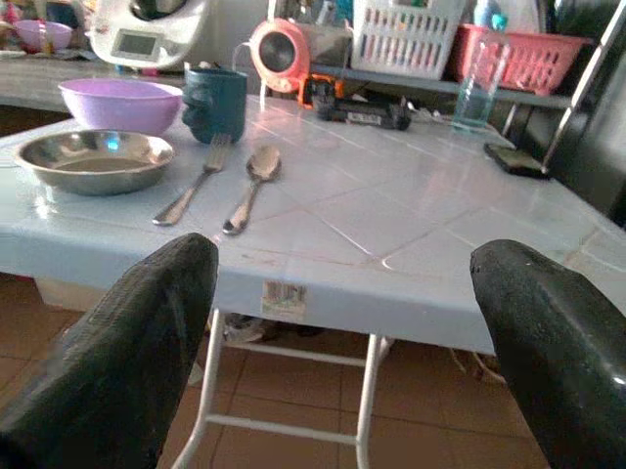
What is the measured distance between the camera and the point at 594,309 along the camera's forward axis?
0.214ft

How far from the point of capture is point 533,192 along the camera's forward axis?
0.548 metres

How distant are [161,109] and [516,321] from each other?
0.499m

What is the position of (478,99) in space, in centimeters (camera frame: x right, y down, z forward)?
(34.7, -27.7, 83.5)

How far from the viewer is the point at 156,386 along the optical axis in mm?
68

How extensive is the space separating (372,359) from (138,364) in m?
0.805

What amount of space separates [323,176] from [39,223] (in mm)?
298

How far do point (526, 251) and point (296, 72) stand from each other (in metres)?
0.898

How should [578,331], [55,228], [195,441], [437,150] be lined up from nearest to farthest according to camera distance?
[578,331] → [55,228] → [437,150] → [195,441]

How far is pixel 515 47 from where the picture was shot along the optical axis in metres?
0.855

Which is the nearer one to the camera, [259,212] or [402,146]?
[259,212]

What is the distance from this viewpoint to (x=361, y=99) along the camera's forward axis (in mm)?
930

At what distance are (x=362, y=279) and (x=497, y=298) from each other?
0.720 ft

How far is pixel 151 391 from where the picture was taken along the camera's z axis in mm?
66

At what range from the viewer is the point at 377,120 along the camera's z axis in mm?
777

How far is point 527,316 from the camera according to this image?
0.076 metres

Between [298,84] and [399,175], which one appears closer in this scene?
[399,175]

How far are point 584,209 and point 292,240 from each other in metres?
0.408

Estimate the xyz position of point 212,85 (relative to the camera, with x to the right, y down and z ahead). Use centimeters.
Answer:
(-12.6, -18.1, 49.5)

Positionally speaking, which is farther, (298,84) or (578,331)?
(298,84)

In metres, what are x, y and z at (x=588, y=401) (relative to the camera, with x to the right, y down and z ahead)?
(0.042, 0.026, 0.060)

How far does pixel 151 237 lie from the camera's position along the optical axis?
1.049 feet

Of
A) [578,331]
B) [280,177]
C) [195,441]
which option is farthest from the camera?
[195,441]
